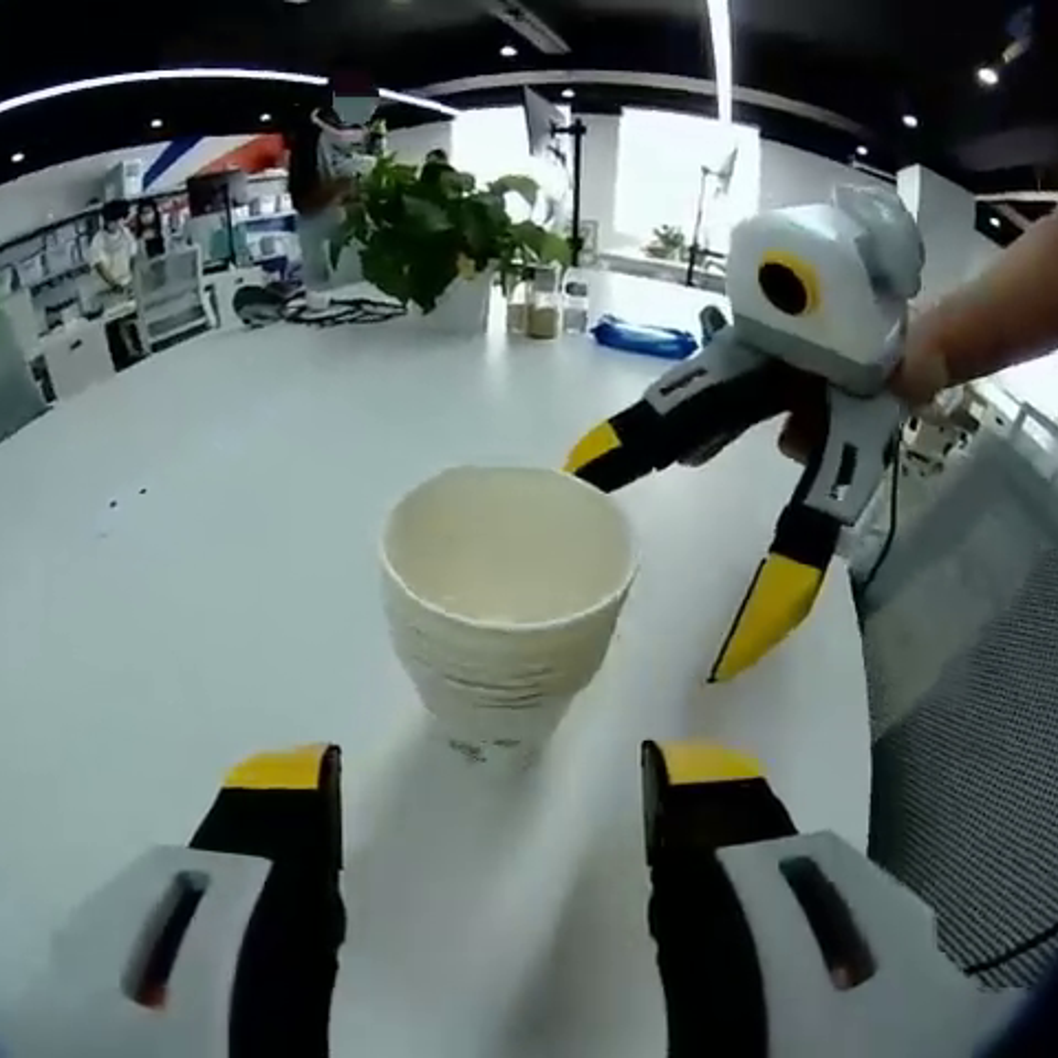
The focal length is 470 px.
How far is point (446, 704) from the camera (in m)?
0.13
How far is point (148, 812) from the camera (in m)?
0.15
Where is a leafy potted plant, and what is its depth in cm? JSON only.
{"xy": [435, 236], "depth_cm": 56.9}
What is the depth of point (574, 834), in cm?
16.3
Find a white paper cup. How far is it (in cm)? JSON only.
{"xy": [508, 560], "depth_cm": 16.5}
